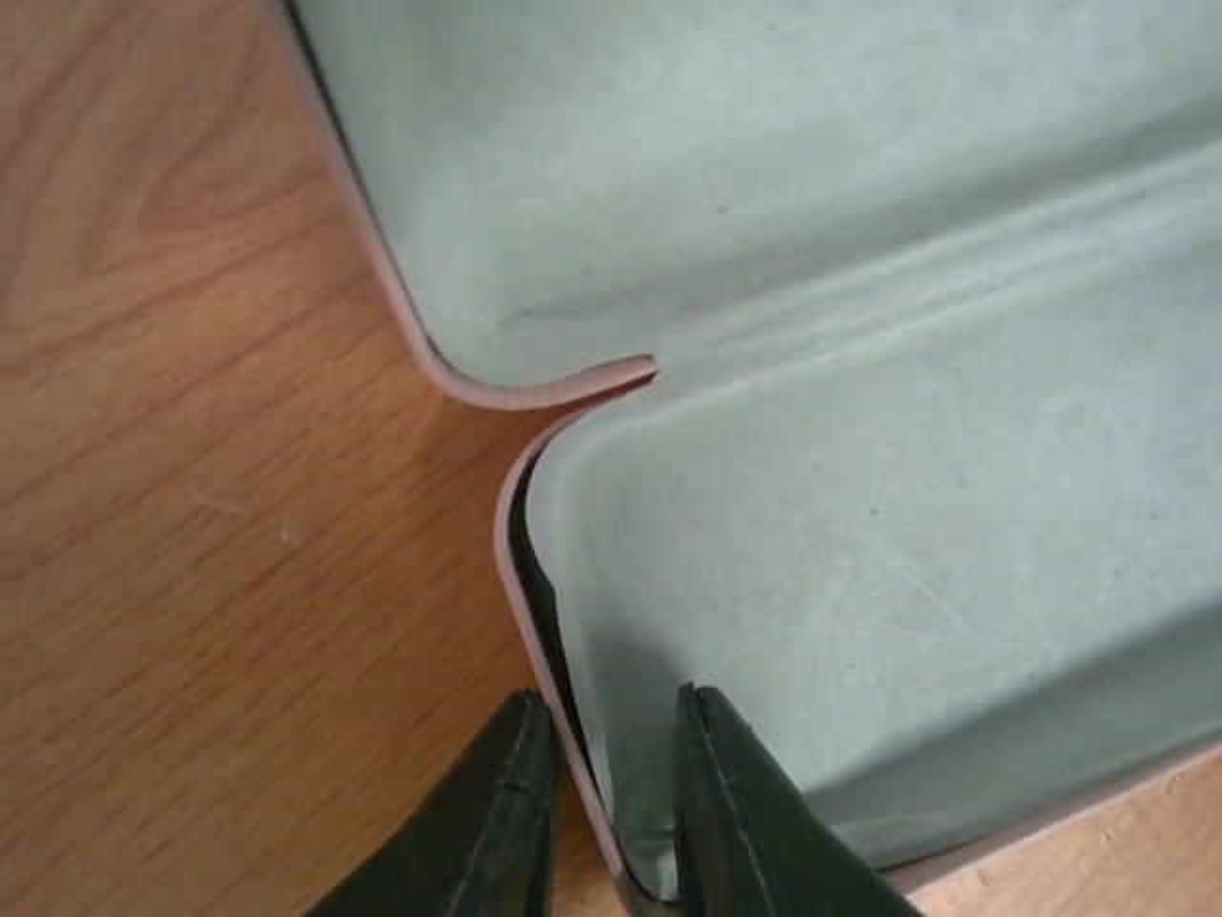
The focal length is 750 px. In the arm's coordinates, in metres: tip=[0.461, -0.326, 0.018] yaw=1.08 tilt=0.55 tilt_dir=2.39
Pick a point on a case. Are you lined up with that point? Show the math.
Case: at (881, 258)
Where the gripper would land: (612, 729)
Offset right in the picture ≈ 0.040 m
Offset up in the picture ≈ 0.065 m
Picture right, in the arm's axes = (cos(yaw), sin(yaw)) = (cos(1.08), sin(1.08)) = (0.471, 0.882)
Picture up, in the arm's axes = (-sin(yaw), cos(yaw)) = (-0.882, 0.471)
Move = offset right × picture right + offset up × picture up = 0.040 × (0.471, 0.882) + 0.065 × (-0.882, 0.471) = (-0.038, 0.066) m
New position = tip + move = (0.461, -0.326) + (-0.038, 0.066) = (0.423, -0.260) m
Length of the move = √((-0.038)² + 0.066²) = 0.076 m
Lined up (within 0.02 m)? 0.076 ≥ 0.02, so no
